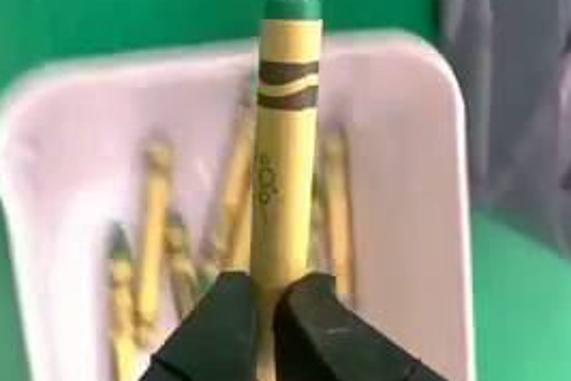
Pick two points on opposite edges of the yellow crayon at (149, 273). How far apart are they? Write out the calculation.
True span ~ 8.0 cm
Endpoints: (144, 345), (160, 140)
Apparent span = sqrt((160 - 144)**2 + (345 - 140)**2) = 206 px
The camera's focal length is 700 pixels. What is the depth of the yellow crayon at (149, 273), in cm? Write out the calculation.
Depth = focal length * true span / apparent span = 700 * 8.0 / 206 = 27.2 cm
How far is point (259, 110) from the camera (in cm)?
9.9
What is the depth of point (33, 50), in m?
0.25
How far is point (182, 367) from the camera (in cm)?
7.4
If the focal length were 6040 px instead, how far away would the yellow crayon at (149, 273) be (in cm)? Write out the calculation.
Depth = focal length * true span / apparent span = 6040 * 8.0 / 206 = 234.6 cm
